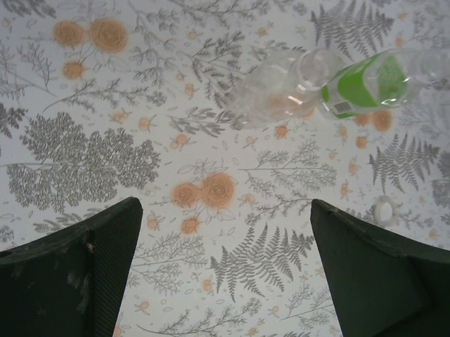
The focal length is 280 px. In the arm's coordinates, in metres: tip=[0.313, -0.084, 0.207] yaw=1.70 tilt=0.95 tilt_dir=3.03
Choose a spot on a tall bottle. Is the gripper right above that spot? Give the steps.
Tall bottle: pixel (384, 81)
Where the gripper would land: (174, 190)
Error right in the picture ≈ 0.201 m
Error up in the picture ≈ 0.117 m
Picture right, in the arm's axes = (cos(yaw), sin(yaw)) = (cos(1.70), sin(1.70)) = (-0.129, 0.992)
Picture up, in the arm's axes = (-sin(yaw), cos(yaw)) = (-0.992, -0.129)
Move = error right × picture right + error up × picture up = 0.201 × (-0.129, 0.992) + 0.117 × (-0.992, -0.129) = (-0.142, 0.184) m
Goal = tip + move = (0.313, -0.084) + (-0.142, 0.184) = (0.171, 0.100) m
Distance to move = √((-0.142)² + 0.184²) = 0.232 m
Lined up (within 0.02 m)? 0.232 ≥ 0.02, so no
